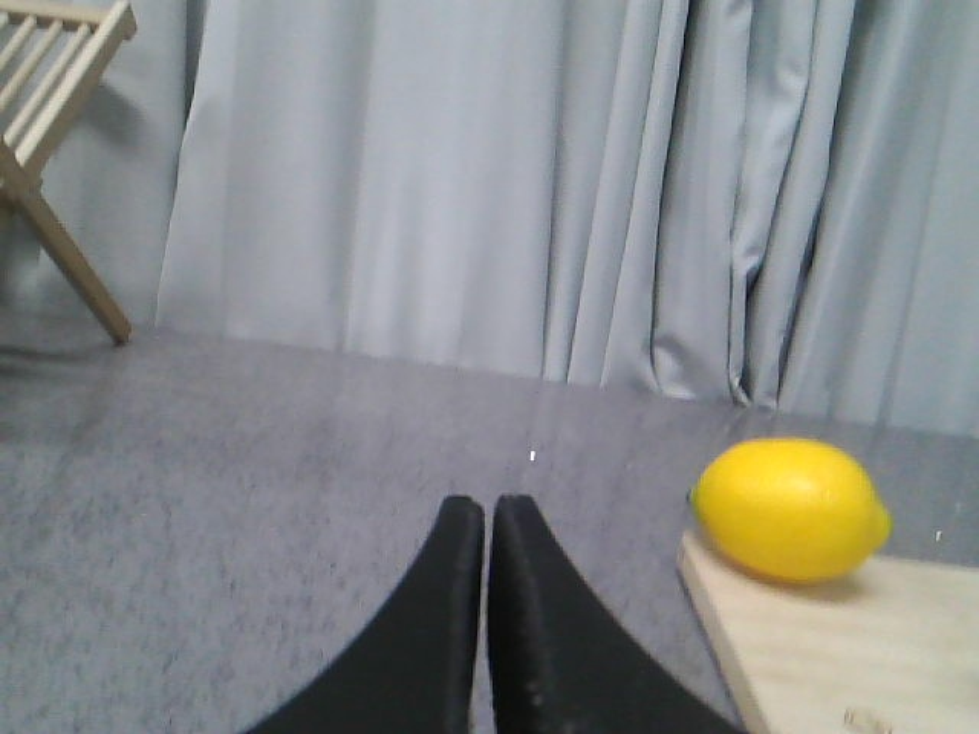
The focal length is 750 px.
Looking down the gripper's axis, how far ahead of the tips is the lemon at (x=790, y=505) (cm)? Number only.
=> 20.4
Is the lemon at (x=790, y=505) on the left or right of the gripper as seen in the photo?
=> right
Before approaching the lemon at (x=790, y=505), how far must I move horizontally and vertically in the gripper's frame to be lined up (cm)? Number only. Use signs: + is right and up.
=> [14.3, -12.6]
